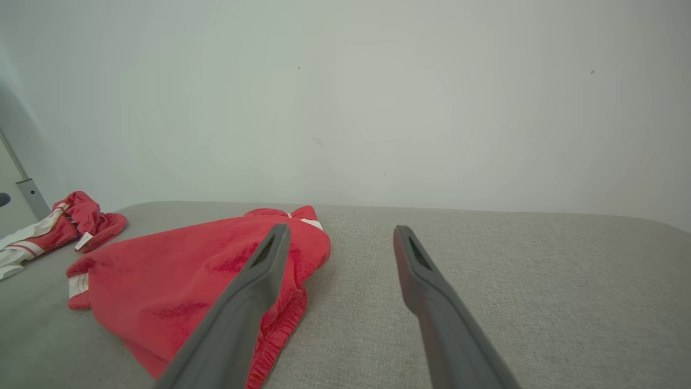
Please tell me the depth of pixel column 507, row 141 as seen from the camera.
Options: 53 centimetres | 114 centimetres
53 centimetres
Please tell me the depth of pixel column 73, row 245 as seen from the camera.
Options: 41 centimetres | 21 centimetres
41 centimetres
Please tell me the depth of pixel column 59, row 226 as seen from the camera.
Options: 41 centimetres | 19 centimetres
41 centimetres
